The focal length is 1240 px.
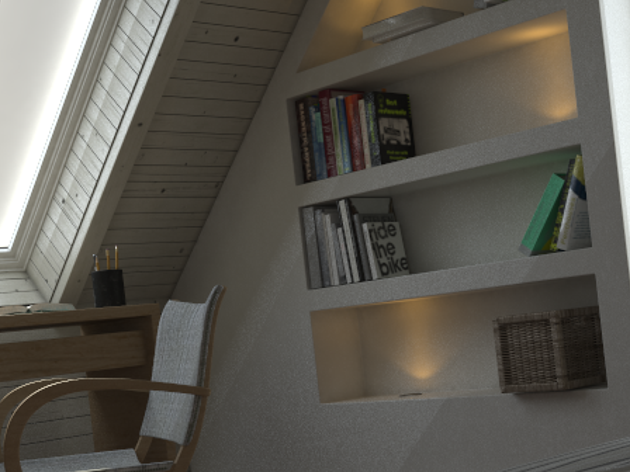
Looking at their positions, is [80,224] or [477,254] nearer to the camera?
[477,254]

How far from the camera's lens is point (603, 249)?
3008 millimetres

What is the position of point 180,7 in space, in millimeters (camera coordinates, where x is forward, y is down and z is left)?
(3422, -614, 362)

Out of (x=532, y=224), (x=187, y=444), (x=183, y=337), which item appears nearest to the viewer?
(x=187, y=444)

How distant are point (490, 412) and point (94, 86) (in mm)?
1500

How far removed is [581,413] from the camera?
3.06m

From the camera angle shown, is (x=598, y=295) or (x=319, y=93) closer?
(x=598, y=295)

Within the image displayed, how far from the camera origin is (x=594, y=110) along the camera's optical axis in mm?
3023

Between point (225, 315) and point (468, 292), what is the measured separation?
89 cm

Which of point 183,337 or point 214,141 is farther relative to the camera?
point 214,141

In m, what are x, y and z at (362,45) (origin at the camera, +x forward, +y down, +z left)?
(3.87, -0.58, -0.15)

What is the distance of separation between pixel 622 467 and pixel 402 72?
2448 millimetres

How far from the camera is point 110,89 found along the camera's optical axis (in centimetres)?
365

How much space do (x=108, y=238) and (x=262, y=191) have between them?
0.50 metres

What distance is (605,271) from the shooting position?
9.86 ft

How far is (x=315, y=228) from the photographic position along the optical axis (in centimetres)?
376

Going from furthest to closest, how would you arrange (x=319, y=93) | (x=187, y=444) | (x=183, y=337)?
(x=319, y=93) > (x=183, y=337) > (x=187, y=444)

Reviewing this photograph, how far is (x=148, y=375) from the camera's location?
357 centimetres

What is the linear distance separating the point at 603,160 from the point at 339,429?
1202 millimetres

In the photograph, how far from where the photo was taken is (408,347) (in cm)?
375

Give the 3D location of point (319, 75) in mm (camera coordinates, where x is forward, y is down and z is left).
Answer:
(3714, -472, -16)

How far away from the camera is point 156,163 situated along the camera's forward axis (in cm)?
382

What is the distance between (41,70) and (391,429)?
4.78 feet
